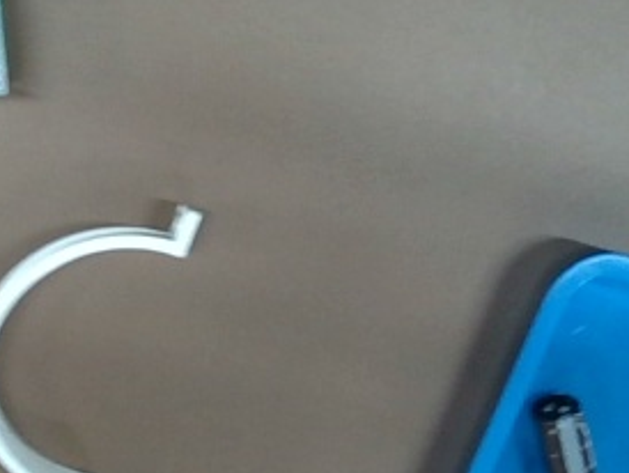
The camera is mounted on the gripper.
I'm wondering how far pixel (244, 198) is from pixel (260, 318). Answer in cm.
Pixel (260, 318) and pixel (244, 198) are 7.2 cm apart.
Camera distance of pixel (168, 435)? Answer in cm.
From the viewpoint of this photo, pixel (168, 435) is 51.7 cm away.
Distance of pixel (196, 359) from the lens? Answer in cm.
Pixel (196, 359) appears at a camera distance of 50.9 cm.
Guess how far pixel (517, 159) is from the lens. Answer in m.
Measured from the camera, pixel (517, 159) is 0.533 m away.
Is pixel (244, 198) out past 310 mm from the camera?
yep
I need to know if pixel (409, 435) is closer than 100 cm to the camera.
yep
